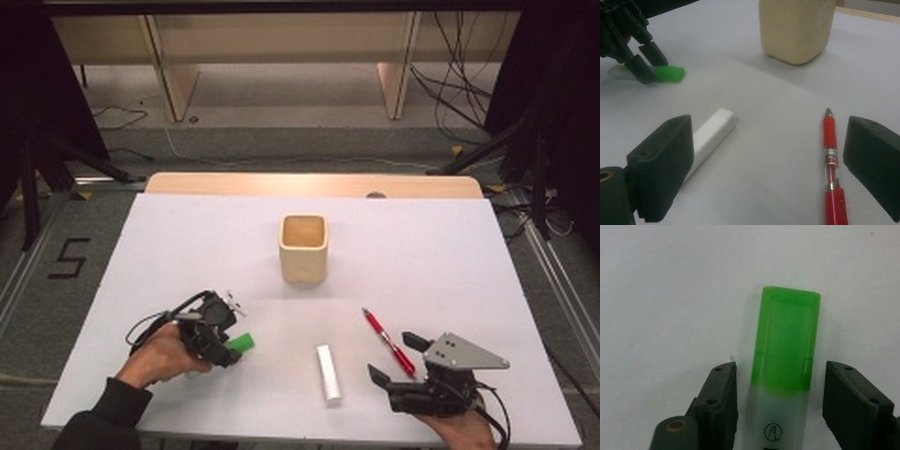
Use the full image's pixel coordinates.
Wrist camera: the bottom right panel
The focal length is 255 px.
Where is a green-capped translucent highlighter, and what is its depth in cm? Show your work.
Position in the image: (782, 394)
Edges: (749, 394), (808, 401)
Apparent size = √((808 − 749)² + (401 − 394)²) = 59 px
Actual size ≈ 2.1 cm
Distance from the camera = focal length × actual size / apparent size = 255 × 2.1 / 59 = 9.1 cm
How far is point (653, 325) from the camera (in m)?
0.112
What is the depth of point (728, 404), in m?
0.074
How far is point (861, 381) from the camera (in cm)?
8.1
